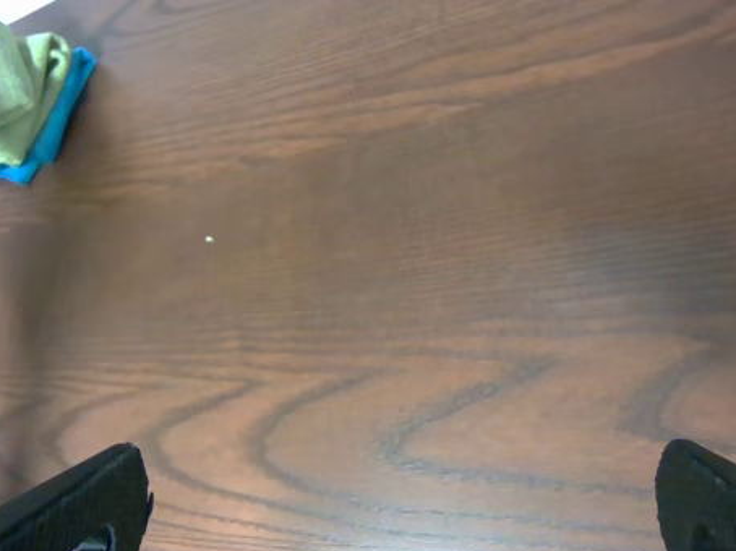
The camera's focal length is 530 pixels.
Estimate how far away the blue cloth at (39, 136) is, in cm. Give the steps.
Physical span: about 16.2 cm
Edges: (6, 179), (97, 62)
Span in pixels = sqrt((97 - 6)^2 + (179 - 62)^2) = 148 px
Distance = focal length * physical span / span in pixels = 530 * 16.2 / 148 = 58.0 cm
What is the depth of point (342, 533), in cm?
30.9
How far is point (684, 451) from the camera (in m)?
0.085
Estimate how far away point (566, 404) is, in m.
0.281
